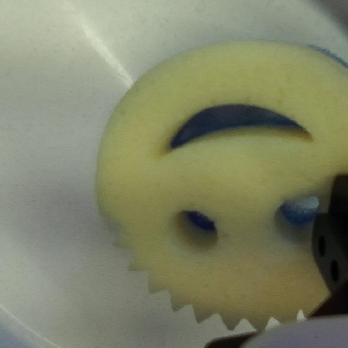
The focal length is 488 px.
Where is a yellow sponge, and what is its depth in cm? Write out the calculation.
Position in the image: (241, 172)
Edge pixels: (170, 293), (307, 46)
Size in the image = √((307 − 170)² + (293 − 46)²) = 282 px
Physical size ≈ 9.6 cm
Distance = focal length × physical size ÷ size in the image = 488 × 9.6 ÷ 282 = 16.6 cm
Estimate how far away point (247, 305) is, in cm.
17.9
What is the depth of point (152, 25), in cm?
19.3
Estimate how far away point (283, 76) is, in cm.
14.0
